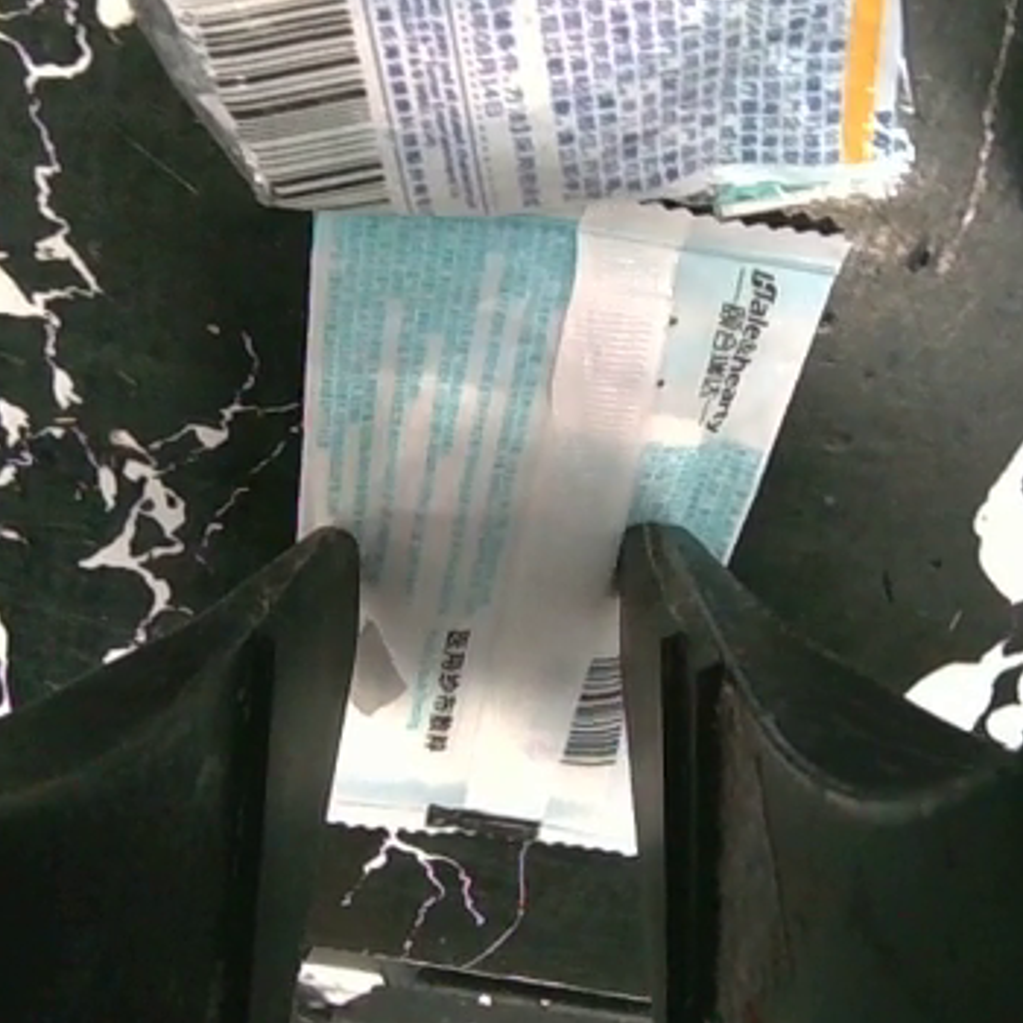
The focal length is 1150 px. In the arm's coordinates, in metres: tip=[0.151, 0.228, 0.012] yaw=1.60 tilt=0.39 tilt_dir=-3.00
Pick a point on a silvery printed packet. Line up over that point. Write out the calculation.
Silvery printed packet: at (530, 387)
Where the gripper would land: (486, 543)
Error right in the image ≈ 0.006 m
Error up in the image ≈ 0.024 m
Image right, in the arm's axes = (cos(yaw), sin(yaw)) = (cos(1.60), sin(1.60)) = (-0.029, 1.000)
Image up, in the arm's axes = (-sin(yaw), cos(yaw)) = (-1.000, -0.029)
Move = error right · image right + error up · image up = 0.006 · (-0.029, 1.000) + 0.024 · (-1.000, -0.029) = (-0.024, 0.005) m
Target = tip + move = (0.151, 0.228) + (-0.024, 0.005) = (0.127, 0.233) m
Distance to move = √((-0.024)² + 0.005²) = 0.025 m
Lined up before the move (within 0.02 m)? 0.025 ≥ 0.02, so no
